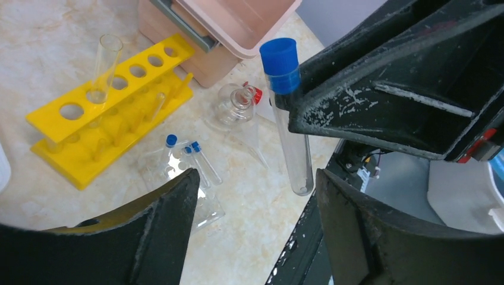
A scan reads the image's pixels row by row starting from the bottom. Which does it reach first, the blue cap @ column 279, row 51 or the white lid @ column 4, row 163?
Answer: the white lid
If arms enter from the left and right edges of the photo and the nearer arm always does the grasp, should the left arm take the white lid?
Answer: yes
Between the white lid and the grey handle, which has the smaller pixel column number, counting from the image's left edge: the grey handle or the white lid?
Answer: the white lid
